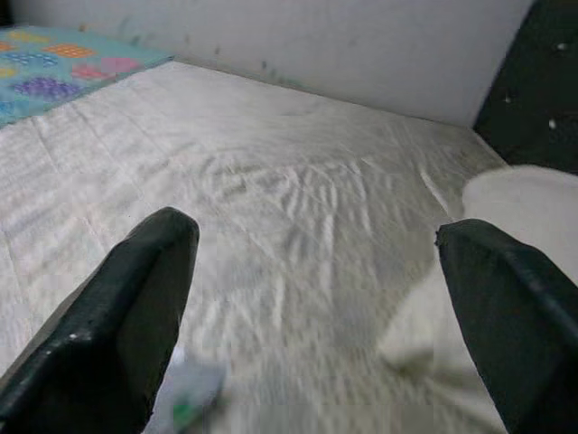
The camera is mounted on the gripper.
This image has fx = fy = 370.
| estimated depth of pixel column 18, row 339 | 0.363 meters |
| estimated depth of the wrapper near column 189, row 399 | 0.324 meters |
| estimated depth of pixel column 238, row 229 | 0.587 meters |
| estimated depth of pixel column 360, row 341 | 0.449 meters |
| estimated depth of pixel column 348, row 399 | 0.382 meters |
